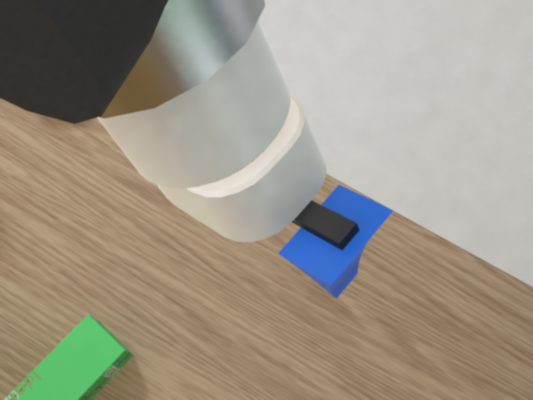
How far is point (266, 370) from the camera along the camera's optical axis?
23.11 inches

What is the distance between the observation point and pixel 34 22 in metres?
0.149

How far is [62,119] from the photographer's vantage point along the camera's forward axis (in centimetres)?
21.0

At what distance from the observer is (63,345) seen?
556 millimetres

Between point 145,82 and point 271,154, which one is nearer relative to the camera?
point 145,82

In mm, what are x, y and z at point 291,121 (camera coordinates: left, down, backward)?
(-10, -31, -259)

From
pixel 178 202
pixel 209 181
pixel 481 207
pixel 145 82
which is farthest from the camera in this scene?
pixel 481 207

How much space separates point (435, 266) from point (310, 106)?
39.93 inches

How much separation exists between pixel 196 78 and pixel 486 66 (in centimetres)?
155.6

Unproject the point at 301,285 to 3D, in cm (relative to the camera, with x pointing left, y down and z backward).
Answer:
(-3.3, 7.9, -61.2)

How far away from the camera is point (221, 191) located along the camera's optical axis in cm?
24.9

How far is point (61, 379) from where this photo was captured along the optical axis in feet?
1.794

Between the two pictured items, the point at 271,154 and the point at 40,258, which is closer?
the point at 271,154

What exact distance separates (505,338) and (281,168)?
427mm

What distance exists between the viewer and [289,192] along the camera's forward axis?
262 millimetres

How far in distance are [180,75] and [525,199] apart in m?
1.450

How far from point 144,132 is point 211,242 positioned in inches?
15.78

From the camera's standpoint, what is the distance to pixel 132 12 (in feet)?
0.545

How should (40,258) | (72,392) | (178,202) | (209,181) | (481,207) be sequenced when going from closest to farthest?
(209,181) → (178,202) → (72,392) → (40,258) → (481,207)

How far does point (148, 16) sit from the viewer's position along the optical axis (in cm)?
17.7

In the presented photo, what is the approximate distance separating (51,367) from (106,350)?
0.047m

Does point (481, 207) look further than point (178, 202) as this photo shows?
Yes

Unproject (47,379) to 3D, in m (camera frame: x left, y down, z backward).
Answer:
(0.181, 0.149, -0.547)
